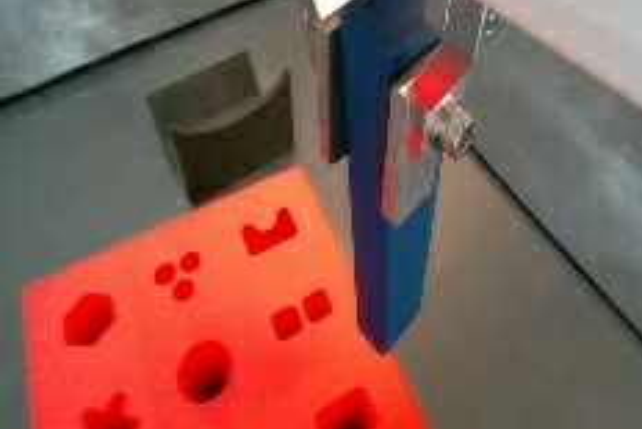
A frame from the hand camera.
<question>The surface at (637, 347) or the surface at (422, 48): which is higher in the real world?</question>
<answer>The surface at (422, 48).</answer>
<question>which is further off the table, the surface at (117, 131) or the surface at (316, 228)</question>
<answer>The surface at (316, 228).</answer>
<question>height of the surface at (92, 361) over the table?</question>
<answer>5.0 cm.</answer>
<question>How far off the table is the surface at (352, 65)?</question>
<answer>25.4 cm.</answer>
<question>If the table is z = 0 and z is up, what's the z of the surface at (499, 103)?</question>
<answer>3.6 cm.</answer>
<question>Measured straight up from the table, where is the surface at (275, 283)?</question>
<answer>5.0 cm.</answer>
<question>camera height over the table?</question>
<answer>32.8 cm.</answer>
